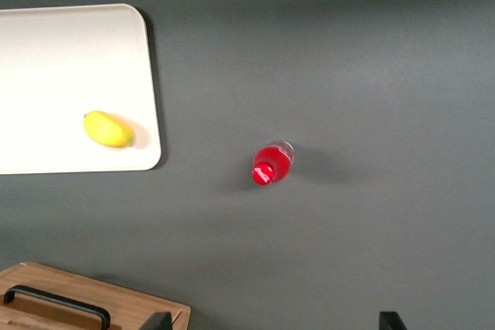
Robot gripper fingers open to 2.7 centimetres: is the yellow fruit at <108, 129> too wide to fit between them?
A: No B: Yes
B
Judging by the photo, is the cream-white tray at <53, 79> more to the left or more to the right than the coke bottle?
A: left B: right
A
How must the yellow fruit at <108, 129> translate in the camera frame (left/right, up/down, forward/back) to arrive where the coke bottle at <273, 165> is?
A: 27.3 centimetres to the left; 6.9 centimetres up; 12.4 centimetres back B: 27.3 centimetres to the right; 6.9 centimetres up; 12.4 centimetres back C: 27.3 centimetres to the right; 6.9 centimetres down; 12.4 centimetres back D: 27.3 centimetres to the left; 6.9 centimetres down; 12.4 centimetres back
C
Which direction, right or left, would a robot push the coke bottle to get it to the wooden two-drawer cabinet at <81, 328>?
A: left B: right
A
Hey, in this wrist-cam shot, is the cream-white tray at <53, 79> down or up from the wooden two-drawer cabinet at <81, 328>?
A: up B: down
A
